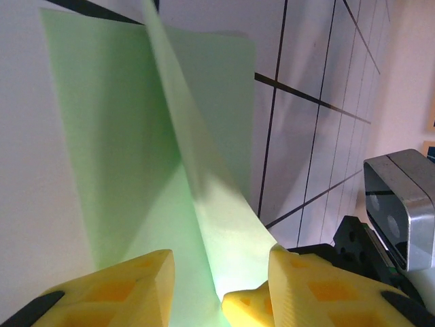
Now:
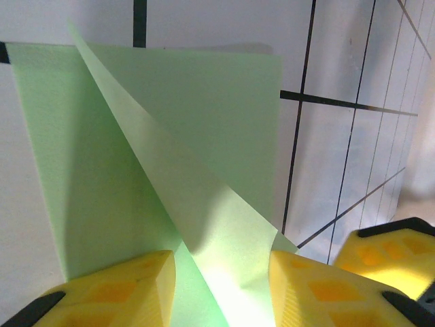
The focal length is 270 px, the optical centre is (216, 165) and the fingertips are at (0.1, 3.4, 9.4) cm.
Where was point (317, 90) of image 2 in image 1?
[289, 82]
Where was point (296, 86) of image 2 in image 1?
[270, 74]
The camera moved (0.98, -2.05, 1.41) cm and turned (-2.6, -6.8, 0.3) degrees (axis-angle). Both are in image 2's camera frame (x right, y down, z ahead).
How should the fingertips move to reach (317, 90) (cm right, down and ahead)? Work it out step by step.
Same point in image 1: (289, 82)
Lens distortion: small
With the camera's turn undone = (289, 82) rotated by (2.6, 6.8, -0.3) degrees = (326, 64)
Shift in y = 64 - 90 = -26 px
Pixels from centre = 64 - 165 = -101 px
Depth = (focal length * move down - pixels from centre * move ahead) / shift = (270 * (-2.05) - (-101) * 1.41) / (-26) = (-553.5 - (-142.41)) / (-26) = -411.09 / (-26) = 15.8 cm
Right of the camera = (x - centre x) * depth / focal length = (317 - 216) * 15.8 / 270 = 5.9 cm
Down from the camera = (y - centre y) * depth / focal length = (90 - 165) * 15.8 / 270 = -4.4 cm
Offset = (right, down, depth) - fingertips = (5.9, -4.4, 15.8) - (0.1, 3.4, 9.4) = (5.8, -7.8, 6.4) cm
If I closed now, would that point be between the fingertips? no
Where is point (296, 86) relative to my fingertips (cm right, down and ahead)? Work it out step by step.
Same point in image 1: (270, 74)
Lens distortion: small
With the camera's turn undone = (270, 74) rotated by (2.6, 6.8, -0.3) degrees = (305, 57)
Shift in y = 57 - 86 = -29 px
Pixels from centre = 57 - 165 = -108 px
Depth = (focal length * move down - pixels from centre * move ahead) / shift = (270 * (-2.05) - (-108) * 1.41) / (-29) = (-553.5 - (-152.28)) / (-29) = -401.22 / (-29) = 13.8 cm
Right of the camera = (x - centre x) * depth / focal length = (296 - 216) * 13.8 / 270 = 4.1 cm
Down from the camera = (y - centre y) * depth / focal length = (86 - 165) * 13.8 / 270 = -4.0 cm
Offset = (right, down, depth) - fingertips = (4.1, -4.0, 13.8) - (0.1, 3.4, 9.4) = (4.0, -7.4, 4.4) cm
If I closed now, would that point be between the fingertips? no
